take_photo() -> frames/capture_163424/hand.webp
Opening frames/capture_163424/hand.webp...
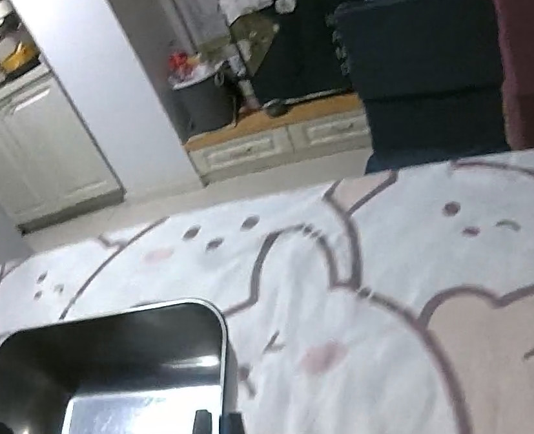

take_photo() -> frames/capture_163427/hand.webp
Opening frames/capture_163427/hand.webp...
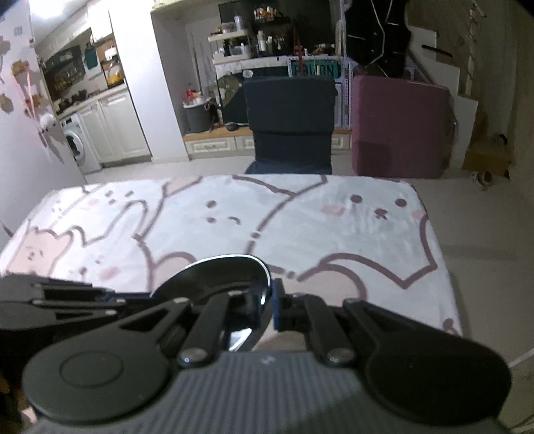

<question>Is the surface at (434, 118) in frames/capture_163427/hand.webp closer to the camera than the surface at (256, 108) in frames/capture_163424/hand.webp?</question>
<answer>Yes.</answer>
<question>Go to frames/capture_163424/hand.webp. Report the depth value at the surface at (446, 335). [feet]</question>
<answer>1.3 ft.</answer>
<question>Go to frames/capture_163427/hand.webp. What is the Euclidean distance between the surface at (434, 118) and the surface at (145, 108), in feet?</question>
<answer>8.2 ft.</answer>
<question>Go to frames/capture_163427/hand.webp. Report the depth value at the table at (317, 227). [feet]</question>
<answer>1.3 ft.</answer>
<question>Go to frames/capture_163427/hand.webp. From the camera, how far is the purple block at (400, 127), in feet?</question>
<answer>4.9 ft.</answer>
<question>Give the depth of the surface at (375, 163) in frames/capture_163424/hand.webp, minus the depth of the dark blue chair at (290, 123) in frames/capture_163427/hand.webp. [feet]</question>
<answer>0.8 ft.</answer>
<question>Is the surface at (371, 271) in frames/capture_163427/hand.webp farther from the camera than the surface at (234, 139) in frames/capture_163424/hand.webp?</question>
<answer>No.</answer>
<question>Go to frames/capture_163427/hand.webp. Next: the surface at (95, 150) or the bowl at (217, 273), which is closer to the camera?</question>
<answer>The bowl at (217, 273).</answer>
